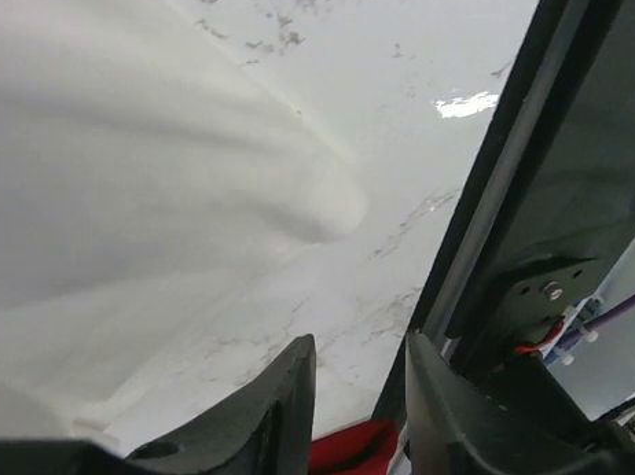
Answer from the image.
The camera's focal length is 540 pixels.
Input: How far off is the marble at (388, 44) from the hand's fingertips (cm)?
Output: 8.2 centimetres
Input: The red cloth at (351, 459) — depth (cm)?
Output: 32.3 centimetres
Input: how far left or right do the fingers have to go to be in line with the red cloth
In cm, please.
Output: 0.6 centimetres to the left
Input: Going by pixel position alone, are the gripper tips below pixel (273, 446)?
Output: no
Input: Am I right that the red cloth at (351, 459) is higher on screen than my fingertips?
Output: no
